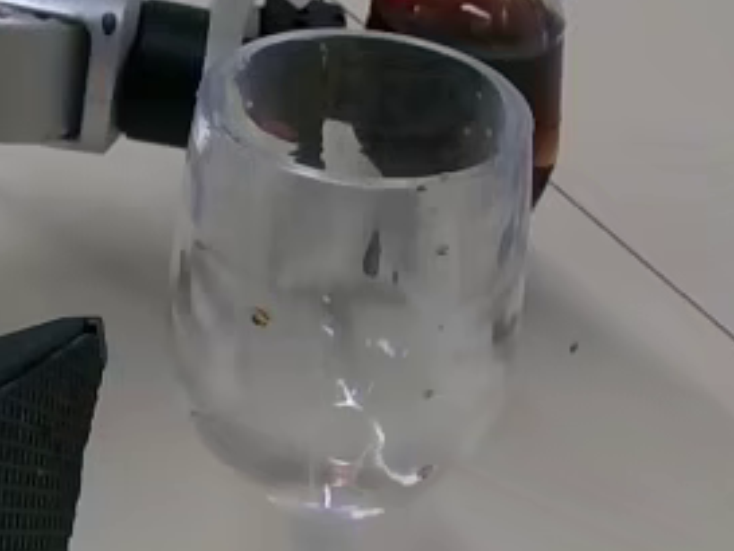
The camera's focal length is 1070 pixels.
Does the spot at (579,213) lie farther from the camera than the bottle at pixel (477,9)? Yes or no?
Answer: yes
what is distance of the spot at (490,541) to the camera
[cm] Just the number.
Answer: 32
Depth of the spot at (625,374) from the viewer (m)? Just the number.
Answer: 0.39
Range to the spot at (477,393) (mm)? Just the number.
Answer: 203
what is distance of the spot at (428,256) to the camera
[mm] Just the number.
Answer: 176
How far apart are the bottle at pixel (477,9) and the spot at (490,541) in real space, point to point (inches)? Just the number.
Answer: 6
